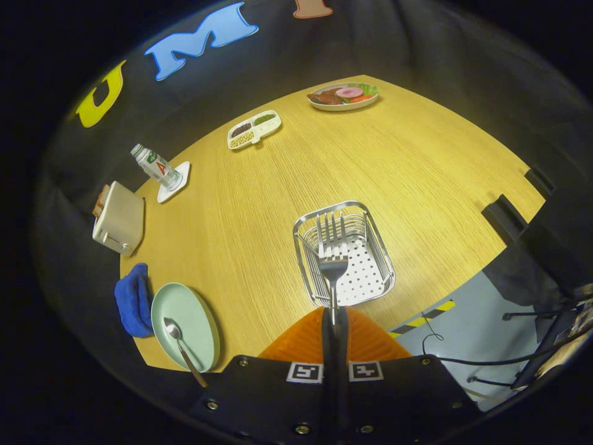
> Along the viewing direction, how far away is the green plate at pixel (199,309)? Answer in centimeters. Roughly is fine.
29 cm.
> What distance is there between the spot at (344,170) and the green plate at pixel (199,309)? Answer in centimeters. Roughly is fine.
37 cm.
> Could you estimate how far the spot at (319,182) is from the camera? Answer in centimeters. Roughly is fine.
34 cm.
